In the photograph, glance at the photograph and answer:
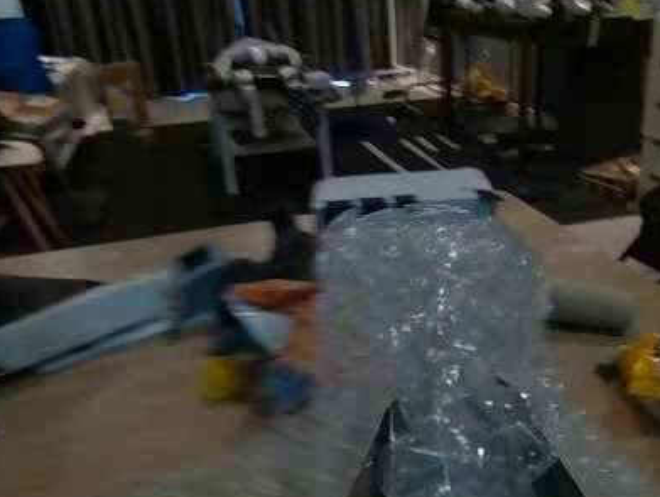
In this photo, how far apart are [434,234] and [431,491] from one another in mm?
65

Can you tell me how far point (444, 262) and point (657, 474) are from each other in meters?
0.307

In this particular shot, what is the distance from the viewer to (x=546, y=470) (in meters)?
0.077

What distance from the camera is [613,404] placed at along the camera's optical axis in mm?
410

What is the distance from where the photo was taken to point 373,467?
0.081 metres

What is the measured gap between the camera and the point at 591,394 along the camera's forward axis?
1.377 ft

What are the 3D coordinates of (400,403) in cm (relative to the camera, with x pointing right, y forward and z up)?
(1.0, 9.3, -2.1)

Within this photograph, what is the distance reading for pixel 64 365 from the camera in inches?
20.23

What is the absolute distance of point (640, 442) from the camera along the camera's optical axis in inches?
14.89

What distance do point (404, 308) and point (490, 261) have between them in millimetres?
17

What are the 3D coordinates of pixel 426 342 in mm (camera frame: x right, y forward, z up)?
(16, 112, -15)

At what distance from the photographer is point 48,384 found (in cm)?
49.5

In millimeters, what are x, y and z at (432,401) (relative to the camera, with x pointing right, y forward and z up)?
(14, 93, -21)

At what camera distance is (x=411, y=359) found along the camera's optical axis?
11.0 cm

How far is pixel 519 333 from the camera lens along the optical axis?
11.2 cm

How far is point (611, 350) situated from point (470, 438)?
42.2 cm
